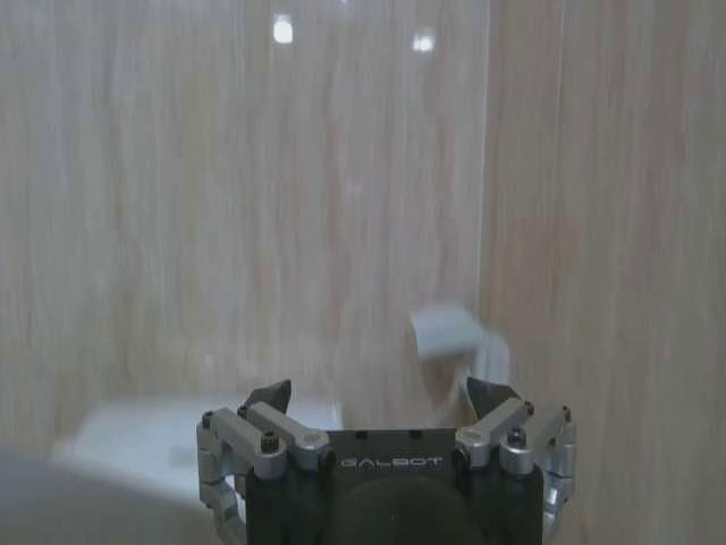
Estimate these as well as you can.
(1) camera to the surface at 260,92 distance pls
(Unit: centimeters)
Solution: 68.8
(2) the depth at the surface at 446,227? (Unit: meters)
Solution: 0.728
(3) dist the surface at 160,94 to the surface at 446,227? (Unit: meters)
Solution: 0.572
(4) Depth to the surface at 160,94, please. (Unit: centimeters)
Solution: 68.3
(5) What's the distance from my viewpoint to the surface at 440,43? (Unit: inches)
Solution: 27.7
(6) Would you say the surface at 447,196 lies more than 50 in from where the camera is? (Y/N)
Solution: N
